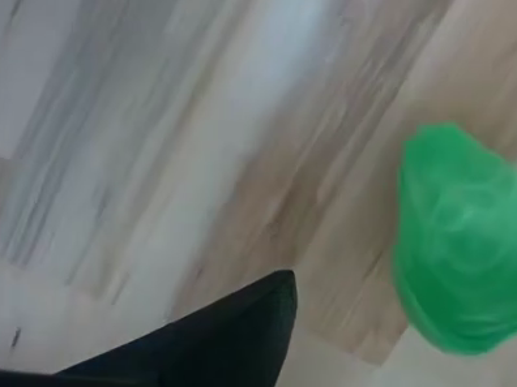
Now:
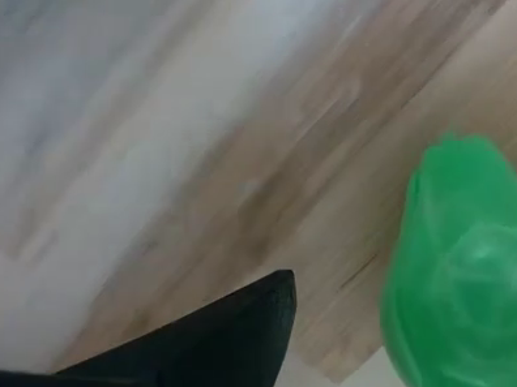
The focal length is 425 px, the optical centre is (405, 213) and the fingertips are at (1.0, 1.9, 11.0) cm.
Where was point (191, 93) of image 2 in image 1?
[214, 138]
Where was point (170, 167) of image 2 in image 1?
[207, 203]
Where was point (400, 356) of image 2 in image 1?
[417, 318]
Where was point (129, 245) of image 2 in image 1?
[183, 275]
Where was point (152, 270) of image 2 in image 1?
[204, 292]
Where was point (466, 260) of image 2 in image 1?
[446, 218]
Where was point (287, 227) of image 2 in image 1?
[309, 233]
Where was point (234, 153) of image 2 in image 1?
[253, 180]
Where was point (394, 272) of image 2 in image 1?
[398, 248]
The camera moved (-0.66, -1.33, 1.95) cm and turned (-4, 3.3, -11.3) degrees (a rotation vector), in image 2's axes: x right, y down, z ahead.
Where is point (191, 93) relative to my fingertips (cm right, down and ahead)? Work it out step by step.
Match in image 1: (214, 138)
Lens distortion: small
Without the rotation = (214, 138) rotated by (4, -3.3, 11.3) degrees = (203, 64)
Parallax in y = 64 - 93 = -29 px
Pixels from centre = 64 - 213 = -149 px
Depth = (focal length * move down - pixels from centre * move ahead) / parallax = (425 * (-1.33) - (-149) * 1.95) / (-29) = (-565.25 - (-290.55)) / (-29) = -274.7 / (-29) = 9.5 cm
Right of the camera = (x - centre x) * depth / focal length = (191 - 405) * 9.5 / 425 = -4.8 cm
Down from the camera = (y - centre y) * depth / focal length = (93 - 213) * 9.5 / 425 = -2.7 cm
From the fingertips = (right, down, depth) - fingertips = (-4.8, -2.7, 9.5) - (1.0, 1.9, 11.0) = (-5.8, -4.6, -1.5) cm
If I closed now, would that point be between the fingertips? no
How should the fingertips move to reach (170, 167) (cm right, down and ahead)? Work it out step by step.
Match in image 1: (207, 203)
Lens distortion: small
Without the rotation = (207, 203) rotated by (4, -3.3, 11.3) degrees = (184, 130)
Parallax in y = 130 - 167 = -37 px
Pixels from centre = 130 - 213 = -83 px
Depth = (focal length * move down - pixels from centre * move ahead) / parallax = (425 * (-1.33) - (-83) * 1.95) / (-37) = (-565.25 - (-161.85)) / (-37) = -403.4 / (-37) = 10.9 cm
Right of the camera = (x - centre x) * depth / focal length = (170 - 405) * 10.9 / 425 = -6.0 cm
Down from the camera = (y - centre y) * depth / focal length = (167 - 213) * 10.9 / 425 = -1.2 cm
From the fingertips = (right, down, depth) - fingertips = (-6.0, -1.2, 10.9) - (1.0, 1.9, 11.0) = (-7.0, -3.1, -0.1) cm
If I closed now, would that point be between the fingertips? no
